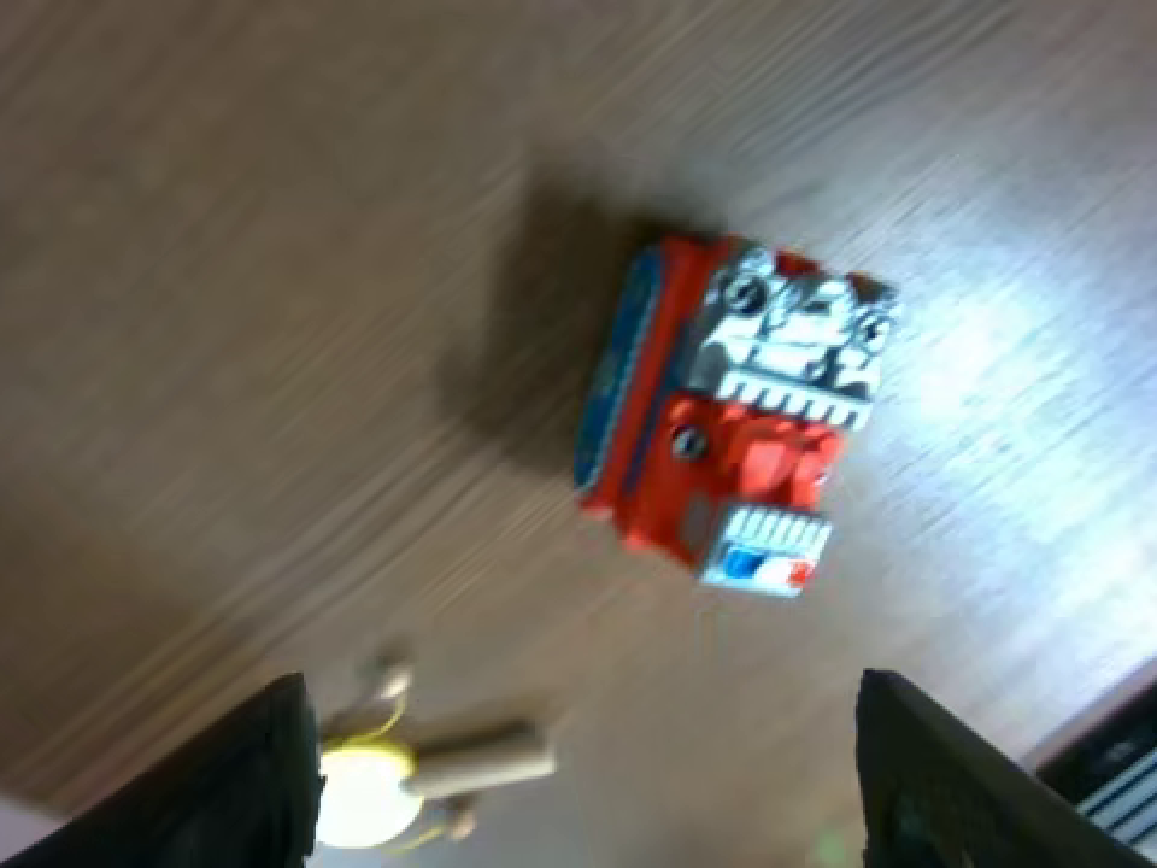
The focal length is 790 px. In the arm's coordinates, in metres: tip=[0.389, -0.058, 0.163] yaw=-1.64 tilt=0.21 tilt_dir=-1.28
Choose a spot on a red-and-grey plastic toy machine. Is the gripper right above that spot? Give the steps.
Red-and-grey plastic toy machine: pixel (736, 377)
Where the gripper would land: (464, 357)
Gap right in the picture ≈ 0.067 m
Gap up in the picture ≈ 0.008 m (measured in the arm's xy plane; from this camera angle, the point appears below the landing spot)
Picture right, in the arm's axes = (cos(yaw), sin(yaw)) = (cos(-1.64), sin(-1.64)) = (-0.069, -0.998)
Picture up, in the arm's axes = (-sin(yaw), cos(yaw)) = (0.998, -0.069)
Move = gap right · picture right + gap up · picture up = 0.067 · (-0.069, -0.998) + 0.008 · (0.998, -0.069) = (0.003, -0.067) m
New position = tip + move = (0.389, -0.058) + (0.003, -0.067) = (0.392, -0.125) m
Distance to move = √(0.003² + (-0.067)²) = 0.067 m
Lined up (within 0.02 m)? 0.067 ≥ 0.02, so no
